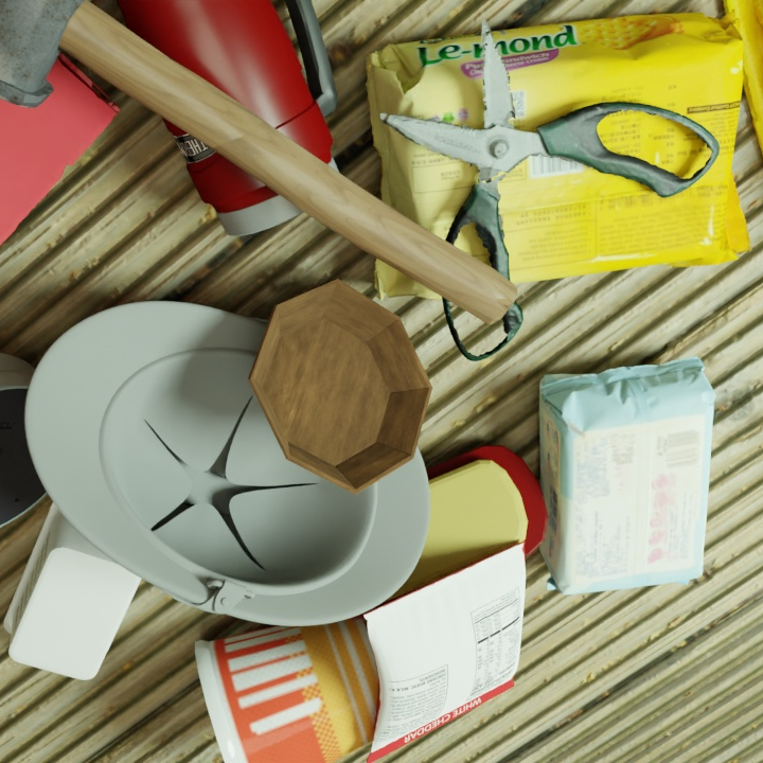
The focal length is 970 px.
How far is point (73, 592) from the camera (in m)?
0.672
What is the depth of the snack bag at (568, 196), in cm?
59.8
